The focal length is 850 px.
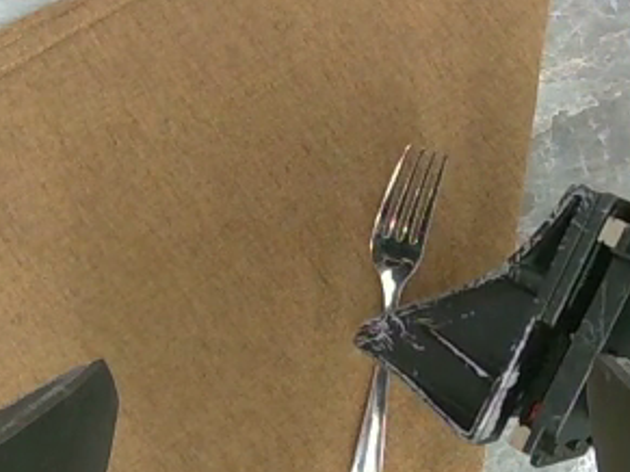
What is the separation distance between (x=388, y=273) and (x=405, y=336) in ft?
0.20

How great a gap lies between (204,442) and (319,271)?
9.2 cm

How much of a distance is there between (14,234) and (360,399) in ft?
0.55

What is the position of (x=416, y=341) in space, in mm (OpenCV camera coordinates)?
(41, 42, 338)

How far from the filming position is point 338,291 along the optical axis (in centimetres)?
39.2

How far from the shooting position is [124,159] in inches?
14.79

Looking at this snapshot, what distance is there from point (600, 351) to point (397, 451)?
13.4 centimetres

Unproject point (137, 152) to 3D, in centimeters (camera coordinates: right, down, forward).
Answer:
(-7.7, -3.6, 37.7)

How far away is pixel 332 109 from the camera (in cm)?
40.4

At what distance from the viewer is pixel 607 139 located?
1.460 ft

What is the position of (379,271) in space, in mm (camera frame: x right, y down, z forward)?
(31, 17, 397)

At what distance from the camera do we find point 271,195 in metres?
0.39

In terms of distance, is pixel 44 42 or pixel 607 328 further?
pixel 44 42

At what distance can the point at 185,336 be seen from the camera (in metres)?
0.37

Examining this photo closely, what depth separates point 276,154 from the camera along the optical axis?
15.50 inches

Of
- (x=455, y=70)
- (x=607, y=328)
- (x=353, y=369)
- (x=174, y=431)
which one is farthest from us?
(x=455, y=70)

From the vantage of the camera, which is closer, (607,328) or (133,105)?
(607,328)

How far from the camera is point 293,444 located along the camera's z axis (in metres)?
0.38

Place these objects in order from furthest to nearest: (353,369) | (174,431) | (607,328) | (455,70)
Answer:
(455,70)
(353,369)
(174,431)
(607,328)

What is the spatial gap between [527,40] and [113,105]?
8.33 inches

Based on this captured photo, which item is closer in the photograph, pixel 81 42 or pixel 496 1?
pixel 81 42

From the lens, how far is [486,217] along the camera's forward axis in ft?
1.37

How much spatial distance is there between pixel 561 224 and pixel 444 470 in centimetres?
15.3
